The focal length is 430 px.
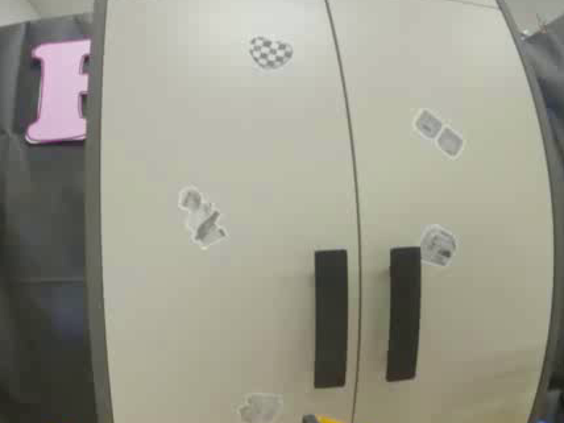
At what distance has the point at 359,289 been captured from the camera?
1.312 ft

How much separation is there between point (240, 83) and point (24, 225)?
698 millimetres

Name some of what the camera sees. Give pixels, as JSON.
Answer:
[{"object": "pale grey double-door shoe cabinet", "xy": [320, 241]}]

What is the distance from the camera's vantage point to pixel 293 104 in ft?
1.38

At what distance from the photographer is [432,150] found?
0.43 m

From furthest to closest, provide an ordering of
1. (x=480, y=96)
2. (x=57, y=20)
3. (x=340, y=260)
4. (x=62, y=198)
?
(x=57, y=20), (x=62, y=198), (x=480, y=96), (x=340, y=260)

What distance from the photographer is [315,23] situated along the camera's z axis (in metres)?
0.44

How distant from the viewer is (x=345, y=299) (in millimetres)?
367

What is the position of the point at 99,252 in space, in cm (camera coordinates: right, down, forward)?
(-17.7, 4.6, 38.1)

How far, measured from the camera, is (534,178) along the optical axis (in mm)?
445

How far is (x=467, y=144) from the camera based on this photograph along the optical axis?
1.427 feet

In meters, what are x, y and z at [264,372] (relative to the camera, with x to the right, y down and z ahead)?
(-0.011, 0.180, 0.389)

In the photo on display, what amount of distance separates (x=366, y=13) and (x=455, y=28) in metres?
0.12

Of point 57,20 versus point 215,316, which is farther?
point 57,20

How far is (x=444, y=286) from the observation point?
0.41 m

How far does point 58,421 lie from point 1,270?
17.49 inches

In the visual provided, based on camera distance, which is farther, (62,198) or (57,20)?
(57,20)

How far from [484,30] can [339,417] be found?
55.3cm
